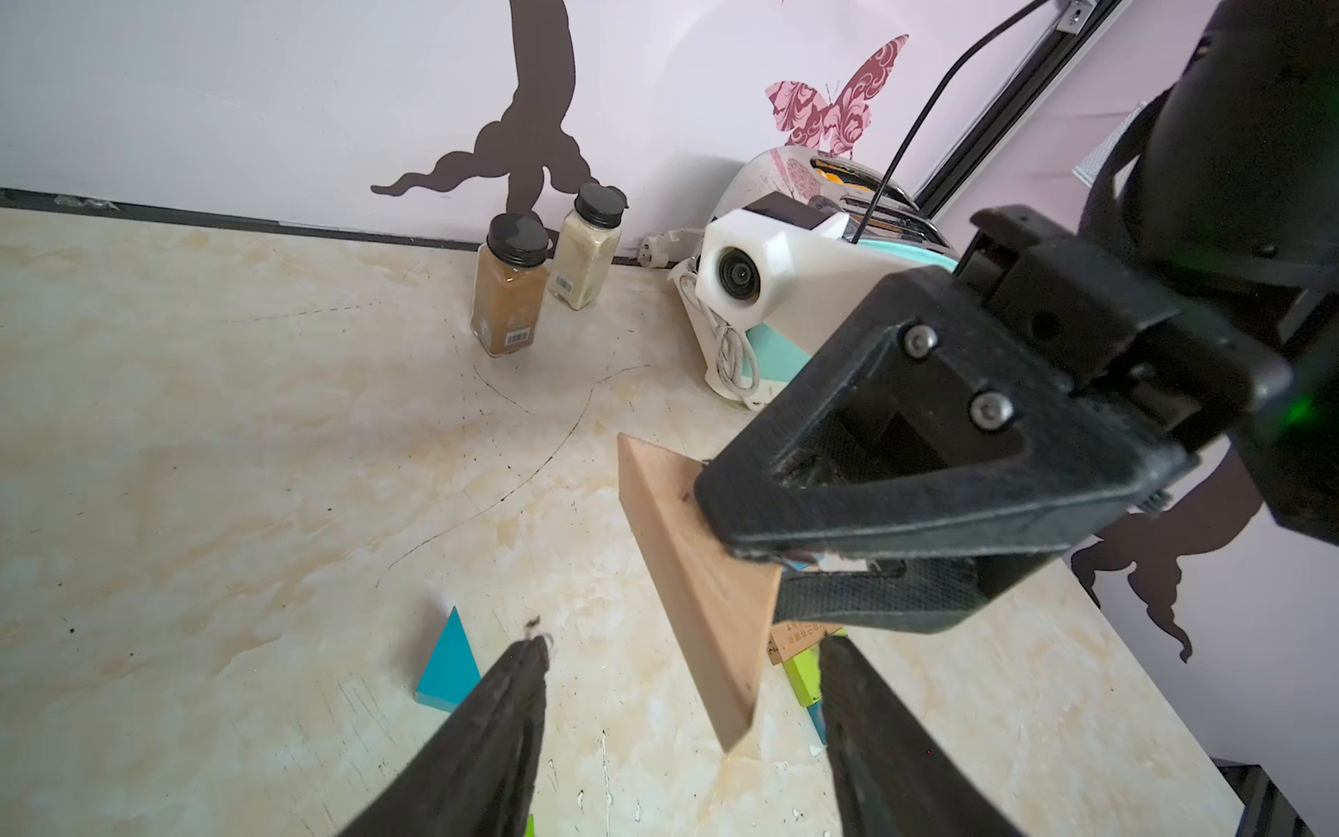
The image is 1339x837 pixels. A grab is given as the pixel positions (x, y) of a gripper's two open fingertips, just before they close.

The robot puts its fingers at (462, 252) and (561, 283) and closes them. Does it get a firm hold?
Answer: Yes

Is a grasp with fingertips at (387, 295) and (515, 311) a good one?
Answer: No

